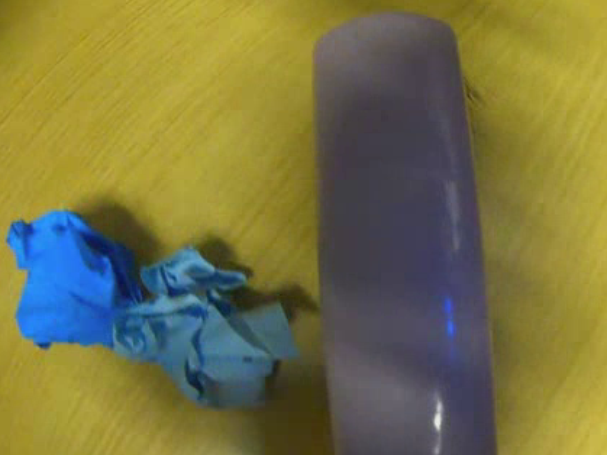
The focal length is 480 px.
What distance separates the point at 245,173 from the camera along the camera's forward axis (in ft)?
0.596

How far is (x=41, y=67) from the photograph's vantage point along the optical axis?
202 millimetres

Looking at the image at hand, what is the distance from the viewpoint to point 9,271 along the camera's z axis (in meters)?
0.179

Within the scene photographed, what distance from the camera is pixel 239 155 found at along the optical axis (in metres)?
0.183

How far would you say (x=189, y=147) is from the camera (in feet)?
0.610
